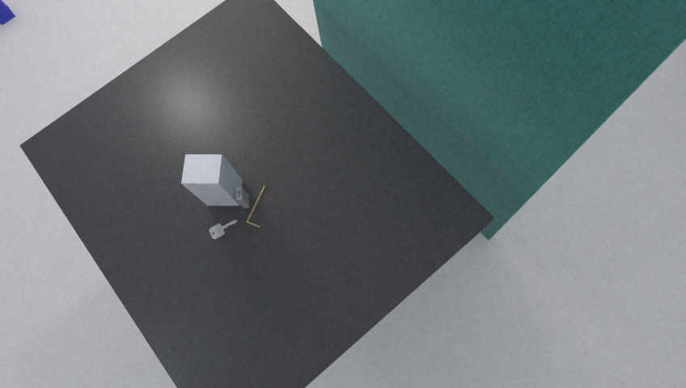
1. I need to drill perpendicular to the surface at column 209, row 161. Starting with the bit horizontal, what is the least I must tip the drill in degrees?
about 90°
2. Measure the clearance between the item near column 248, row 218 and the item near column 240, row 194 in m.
about 0.007 meters
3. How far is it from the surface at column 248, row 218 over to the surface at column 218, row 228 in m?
about 0.063 meters
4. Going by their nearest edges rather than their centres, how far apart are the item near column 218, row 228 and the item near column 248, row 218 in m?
about 0.019 meters
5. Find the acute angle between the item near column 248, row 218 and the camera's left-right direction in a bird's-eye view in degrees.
about 67°
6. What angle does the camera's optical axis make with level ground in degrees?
about 71°
